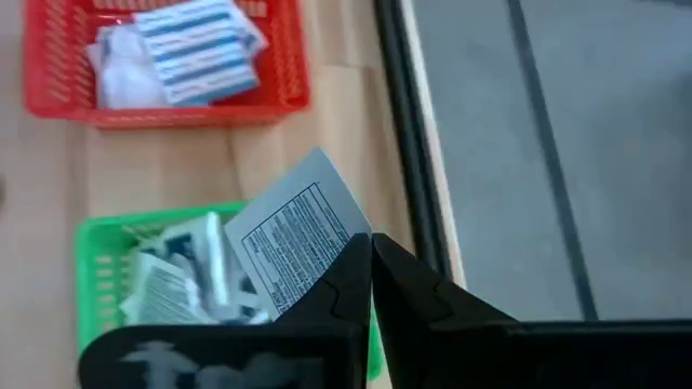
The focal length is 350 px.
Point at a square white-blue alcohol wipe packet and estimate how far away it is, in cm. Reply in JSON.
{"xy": [188, 30], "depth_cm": 23.3}
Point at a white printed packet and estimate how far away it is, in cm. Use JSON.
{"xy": [292, 230], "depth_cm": 11.6}
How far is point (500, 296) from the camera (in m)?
1.272
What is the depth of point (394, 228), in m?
0.288
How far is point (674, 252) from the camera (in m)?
1.573
